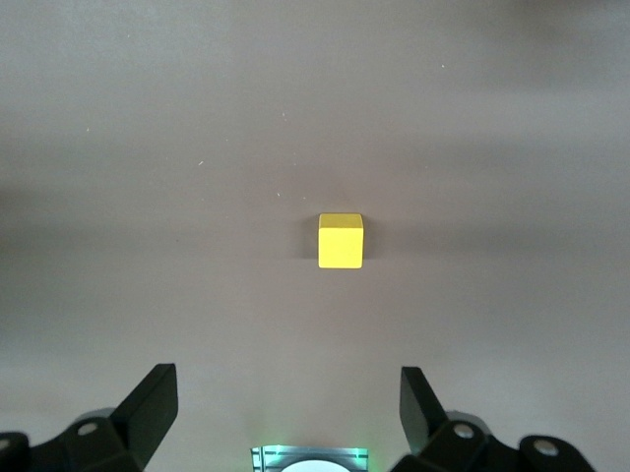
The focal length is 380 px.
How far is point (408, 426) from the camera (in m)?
0.136
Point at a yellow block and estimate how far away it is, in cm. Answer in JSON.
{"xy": [340, 228], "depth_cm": 41.5}
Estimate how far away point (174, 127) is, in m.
0.424
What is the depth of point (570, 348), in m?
0.527
